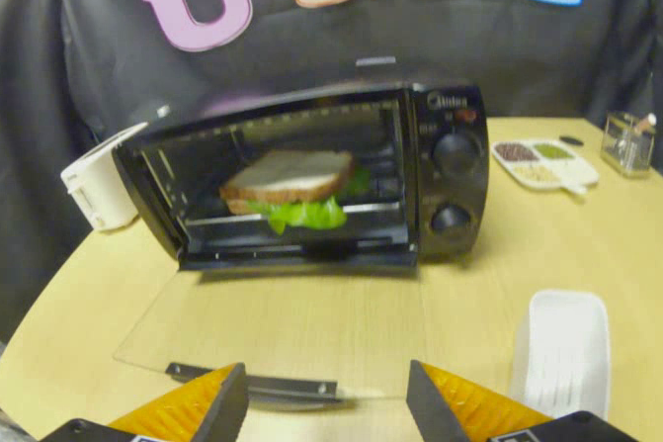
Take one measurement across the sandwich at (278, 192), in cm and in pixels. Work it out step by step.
True size ≈ 14.5 cm
Endpoints: (218, 192), (363, 192)
Size in pixels = 363 - 218 = 145 px
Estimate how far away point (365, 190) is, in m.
0.304
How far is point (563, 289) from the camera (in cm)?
26.2
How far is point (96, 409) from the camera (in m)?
0.238
